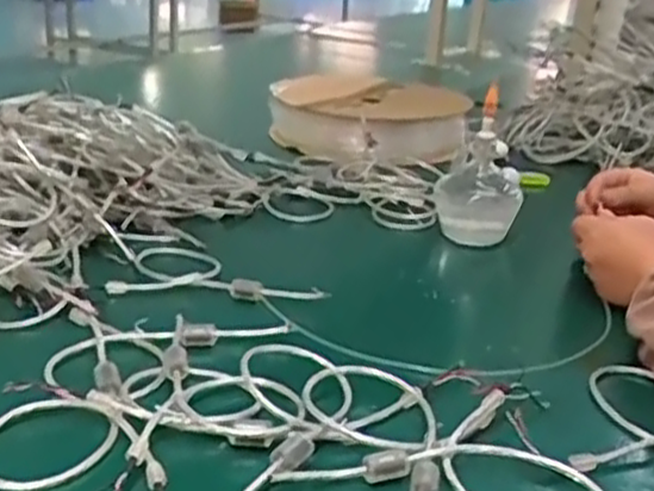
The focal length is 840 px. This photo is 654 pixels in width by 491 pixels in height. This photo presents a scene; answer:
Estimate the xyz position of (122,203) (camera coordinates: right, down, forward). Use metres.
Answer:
(-0.205, -0.042, 0.844)

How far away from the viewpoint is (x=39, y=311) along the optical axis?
2.204 feet

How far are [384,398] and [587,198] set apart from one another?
36.2 cm

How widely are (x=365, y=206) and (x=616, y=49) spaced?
712 millimetres

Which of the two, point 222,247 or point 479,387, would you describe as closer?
point 479,387

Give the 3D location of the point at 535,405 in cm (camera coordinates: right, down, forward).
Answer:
(14.2, 10.9, 57.4)

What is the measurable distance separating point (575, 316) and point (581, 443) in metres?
0.218

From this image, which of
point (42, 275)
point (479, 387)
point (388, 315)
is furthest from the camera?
point (388, 315)

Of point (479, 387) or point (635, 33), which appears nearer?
point (479, 387)

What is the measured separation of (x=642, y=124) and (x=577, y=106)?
0.327 feet

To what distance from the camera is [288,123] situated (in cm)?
115.9

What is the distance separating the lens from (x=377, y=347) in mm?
961

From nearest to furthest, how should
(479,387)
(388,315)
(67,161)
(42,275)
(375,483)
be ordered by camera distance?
(375,483) < (479,387) < (42,275) < (67,161) < (388,315)

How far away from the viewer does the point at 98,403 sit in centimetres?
52.8

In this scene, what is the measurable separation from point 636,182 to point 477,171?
0.154 meters

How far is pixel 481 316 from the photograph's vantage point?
0.898 meters

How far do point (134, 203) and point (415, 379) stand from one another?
36.8 cm

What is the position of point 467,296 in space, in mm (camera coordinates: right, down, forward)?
(148, 53, 887)

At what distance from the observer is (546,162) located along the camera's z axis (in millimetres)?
1197

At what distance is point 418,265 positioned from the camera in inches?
34.86

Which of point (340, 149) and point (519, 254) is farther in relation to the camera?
point (340, 149)

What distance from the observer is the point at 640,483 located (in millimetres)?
508

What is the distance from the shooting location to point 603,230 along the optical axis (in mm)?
731
